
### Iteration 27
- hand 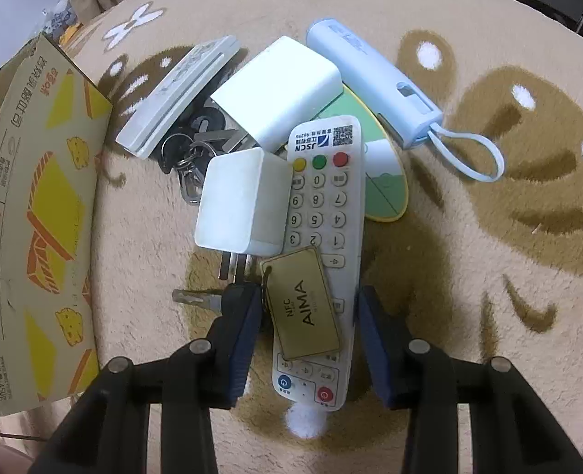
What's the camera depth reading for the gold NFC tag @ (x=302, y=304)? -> 5.0 in.
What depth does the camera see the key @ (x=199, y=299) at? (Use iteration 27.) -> 5.8 in.
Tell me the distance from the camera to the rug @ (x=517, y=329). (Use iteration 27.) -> 4.6 in.

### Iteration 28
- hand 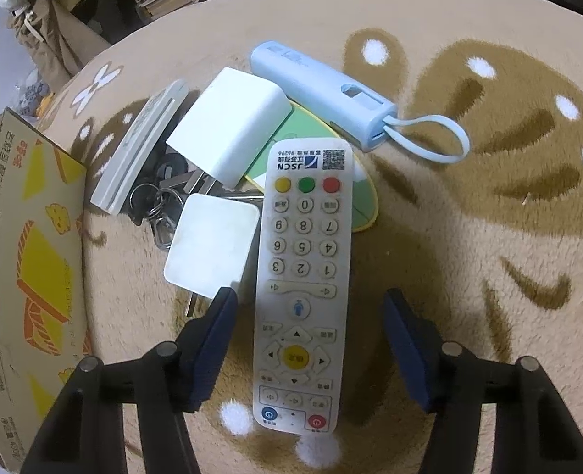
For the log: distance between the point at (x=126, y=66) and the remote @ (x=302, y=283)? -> 13.2 in.
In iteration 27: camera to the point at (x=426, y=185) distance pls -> 5.7 in.
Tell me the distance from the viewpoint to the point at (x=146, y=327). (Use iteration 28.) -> 6.2 in.
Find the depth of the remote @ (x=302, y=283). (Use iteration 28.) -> 4.9 in.
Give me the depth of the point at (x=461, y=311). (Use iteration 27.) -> 5.1 in.
